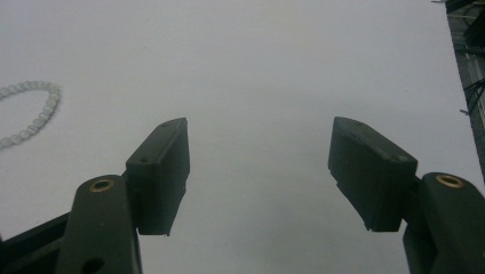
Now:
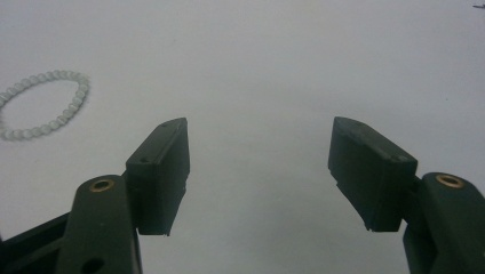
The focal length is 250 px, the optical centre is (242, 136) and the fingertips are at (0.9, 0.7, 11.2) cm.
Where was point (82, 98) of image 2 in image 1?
[53, 107]
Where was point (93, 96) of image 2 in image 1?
[65, 105]
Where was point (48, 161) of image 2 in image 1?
[19, 170]
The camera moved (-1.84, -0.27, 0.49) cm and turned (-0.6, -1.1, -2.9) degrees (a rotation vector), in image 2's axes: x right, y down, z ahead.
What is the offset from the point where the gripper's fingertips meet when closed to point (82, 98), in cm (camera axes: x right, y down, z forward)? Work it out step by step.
Match in image 1: (53, 107)
Lens distortion: small, but the parallax is too slight for a reliable depth
Depth ≈ 18.0 cm
Right of the camera = (x − centre x) × depth / focal length = (82 − 242) × 18.0 / 250 = -11.5 cm
Down from the camera = (y − centre y) × depth / focal length = (98 − 136) × 18.0 / 250 = -2.7 cm
From the fingertips = (right, down, depth) − fingertips = (-11.5, -2.7, 18.0) − (0.9, 0.7, 11.2) = (-12.4, -3.4, 6.8) cm
Would closing now pinch that exact spot? no
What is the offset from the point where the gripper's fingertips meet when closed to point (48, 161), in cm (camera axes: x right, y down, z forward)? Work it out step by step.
Match in image 1: (19, 170)
Lens distortion: small
Corrected for the turn = (19, 170) rotated by (0.6, 1.1, 2.9) degrees = (26, 156)
Parallax in x = 26 − 48 = -22 px
Pixels from centre = 26 − 242 = -216 px
Depth = (focal length × move right − pixels from centre × move ahead) / parallax = (250 × (-1.84) − (-216) × 0.49) / (-22) = (-460 − (-105.84)) / (-22) = -354.16 / (-22) = 16.1 cm
Right of the camera = (x − centre x) × depth / focal length = (48 − 242) × 16.1 / 250 = -12.5 cm
Down from the camera = (y − centre y) × depth / focal length = (161 − 136) × 16.1 / 250 = 1.6 cm
From the fingertips = (right, down, depth) − fingertips = (-12.5, 1.6, 16.1) − (0.9, 0.7, 11.2) = (-13.4, 0.9, 4.9) cm
Would closing now pinch that exact spot? no
